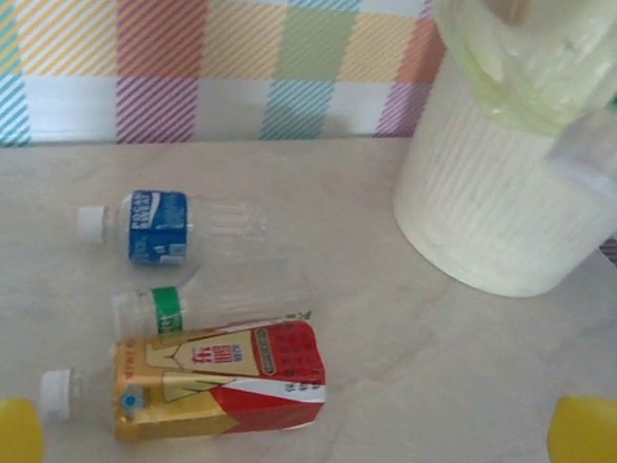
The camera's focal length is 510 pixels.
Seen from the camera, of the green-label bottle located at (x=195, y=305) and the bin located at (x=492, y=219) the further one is the bin.
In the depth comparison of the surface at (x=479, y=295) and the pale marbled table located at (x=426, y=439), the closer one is the pale marbled table located at (x=426, y=439).
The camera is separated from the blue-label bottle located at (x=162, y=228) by 41.2 centimetres.
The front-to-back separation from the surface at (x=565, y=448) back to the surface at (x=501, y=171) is 35.9 centimetres.
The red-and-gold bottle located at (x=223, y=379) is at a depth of 31.9 centimetres.
